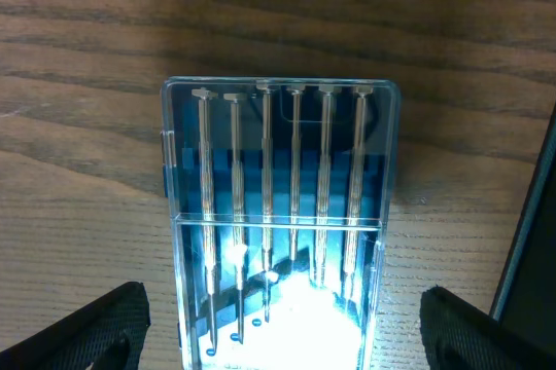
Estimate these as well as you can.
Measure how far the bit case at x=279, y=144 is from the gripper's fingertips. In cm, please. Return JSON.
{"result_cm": 4.9}
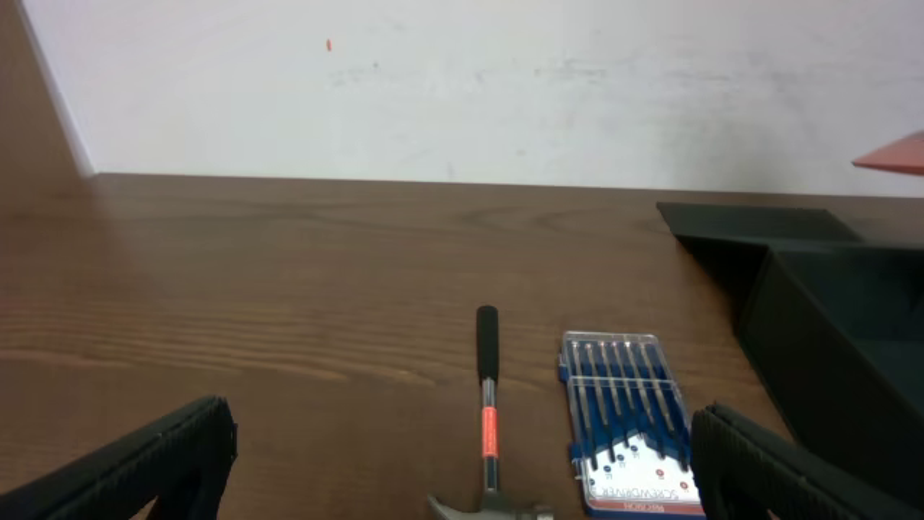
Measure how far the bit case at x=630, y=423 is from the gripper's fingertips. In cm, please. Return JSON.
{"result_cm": 22.5}
